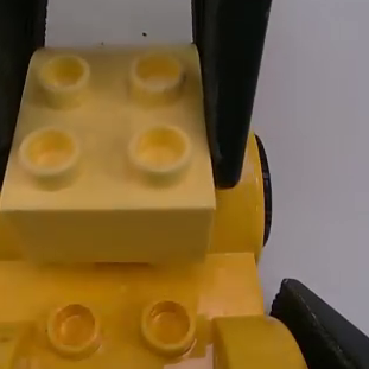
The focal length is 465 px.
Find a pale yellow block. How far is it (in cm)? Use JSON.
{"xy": [108, 228], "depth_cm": 7.7}
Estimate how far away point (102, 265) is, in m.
0.091
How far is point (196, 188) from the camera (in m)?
0.075
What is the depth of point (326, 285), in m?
0.104
